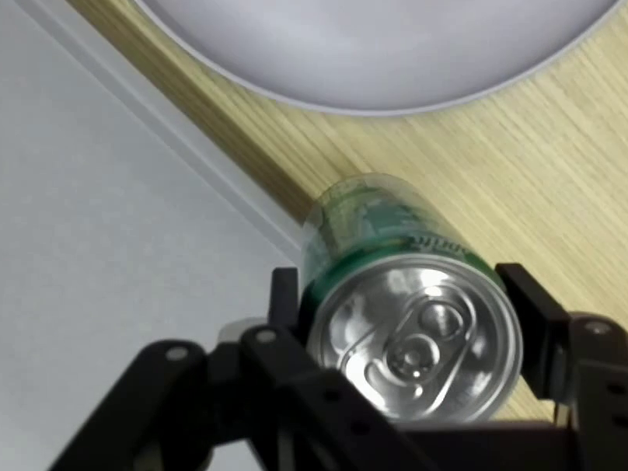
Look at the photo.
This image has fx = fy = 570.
Please report how much more distance separates the camera from the surface at (545, 43) than from the surface at (392, 375).
Answer:
0.104 meters
How far into the scene is the surface at (12, 365), counting from the camera?
Answer:
0.303 meters
What distance is the can seen at (413, 344) from the camera at?
Answer:
0.148 meters
The surface at (625, 36) and the surface at (294, 377): which of them is farther from the lens?
Answer:
the surface at (625, 36)
Estimate the distance from the camera to the surface at (340, 244).
Answer:
0.160 meters
how far between the surface at (545, 43) and the can seen at (413, 344)
Answer:
0.172 meters
